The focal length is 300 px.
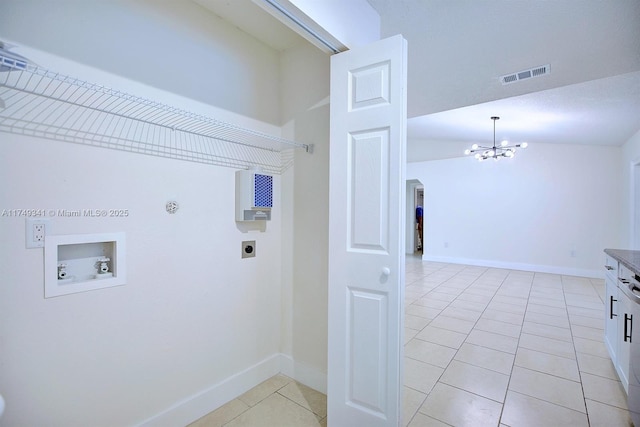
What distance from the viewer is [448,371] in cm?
253

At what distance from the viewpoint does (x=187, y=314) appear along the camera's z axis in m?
1.88

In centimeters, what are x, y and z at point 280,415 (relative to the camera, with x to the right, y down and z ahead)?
(-26, 132, 195)

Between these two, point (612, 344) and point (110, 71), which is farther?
point (612, 344)

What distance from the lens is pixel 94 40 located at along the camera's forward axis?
148cm

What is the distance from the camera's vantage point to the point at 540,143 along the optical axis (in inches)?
254

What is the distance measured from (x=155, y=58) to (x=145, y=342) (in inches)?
63.7

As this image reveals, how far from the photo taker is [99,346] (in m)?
1.50

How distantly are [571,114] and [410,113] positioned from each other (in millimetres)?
2426

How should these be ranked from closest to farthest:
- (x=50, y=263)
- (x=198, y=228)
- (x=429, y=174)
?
(x=50, y=263)
(x=198, y=228)
(x=429, y=174)

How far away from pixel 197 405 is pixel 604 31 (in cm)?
358

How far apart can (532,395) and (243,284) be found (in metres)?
2.28

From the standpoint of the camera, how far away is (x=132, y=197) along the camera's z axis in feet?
5.32

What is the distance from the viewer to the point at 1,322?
1220 millimetres

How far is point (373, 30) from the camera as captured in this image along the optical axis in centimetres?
201

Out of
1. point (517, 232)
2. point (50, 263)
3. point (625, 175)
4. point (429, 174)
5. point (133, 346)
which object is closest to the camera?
point (50, 263)

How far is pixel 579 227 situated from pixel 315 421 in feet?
22.8

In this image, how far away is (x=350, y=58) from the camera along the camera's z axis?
170cm

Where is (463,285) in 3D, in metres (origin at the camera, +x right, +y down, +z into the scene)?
(2.63, 1.32, 5.48)

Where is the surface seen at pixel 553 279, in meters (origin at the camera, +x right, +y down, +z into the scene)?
(4.60, 1.30, 5.89)

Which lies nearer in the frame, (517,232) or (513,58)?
(513,58)

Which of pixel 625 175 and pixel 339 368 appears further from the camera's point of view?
pixel 625 175

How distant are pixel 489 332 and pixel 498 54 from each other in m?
2.81
